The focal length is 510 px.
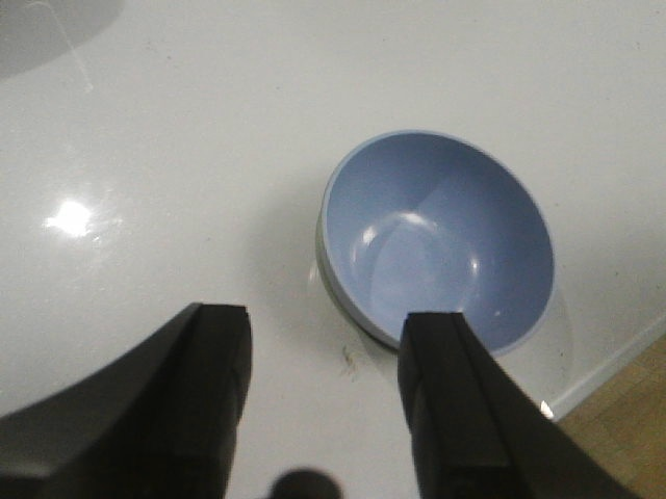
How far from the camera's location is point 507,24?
0.42m

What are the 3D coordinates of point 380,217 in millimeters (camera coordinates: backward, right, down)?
(-329, 30, -6)

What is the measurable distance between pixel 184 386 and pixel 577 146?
37.2 cm

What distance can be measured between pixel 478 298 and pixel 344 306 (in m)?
0.10

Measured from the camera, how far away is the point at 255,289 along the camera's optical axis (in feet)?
1.06

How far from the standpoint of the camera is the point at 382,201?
0.33 metres

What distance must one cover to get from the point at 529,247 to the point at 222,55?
0.846ft

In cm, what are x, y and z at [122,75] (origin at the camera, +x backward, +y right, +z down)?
(-37.1, -15.3, -10.9)

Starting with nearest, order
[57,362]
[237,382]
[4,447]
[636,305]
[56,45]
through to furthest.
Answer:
[4,447], [237,382], [57,362], [636,305], [56,45]

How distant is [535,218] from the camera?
295mm

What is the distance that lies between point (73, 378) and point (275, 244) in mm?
140

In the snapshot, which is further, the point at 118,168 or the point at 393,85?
the point at 393,85

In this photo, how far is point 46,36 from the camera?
1.236 feet

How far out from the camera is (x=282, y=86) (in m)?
0.38

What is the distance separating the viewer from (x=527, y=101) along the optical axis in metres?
0.40

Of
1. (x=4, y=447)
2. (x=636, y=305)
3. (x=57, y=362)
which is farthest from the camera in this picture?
(x=636, y=305)

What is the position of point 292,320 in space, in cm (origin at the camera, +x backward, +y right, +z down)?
(-31.8, -2.6, 5.9)

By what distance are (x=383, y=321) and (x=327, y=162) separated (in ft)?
0.40

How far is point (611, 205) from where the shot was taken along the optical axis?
36.9cm

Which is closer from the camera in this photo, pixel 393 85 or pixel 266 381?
pixel 266 381

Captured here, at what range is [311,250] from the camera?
33.6 cm

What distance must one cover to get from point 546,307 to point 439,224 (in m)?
0.09

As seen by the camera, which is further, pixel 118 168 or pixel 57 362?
pixel 118 168
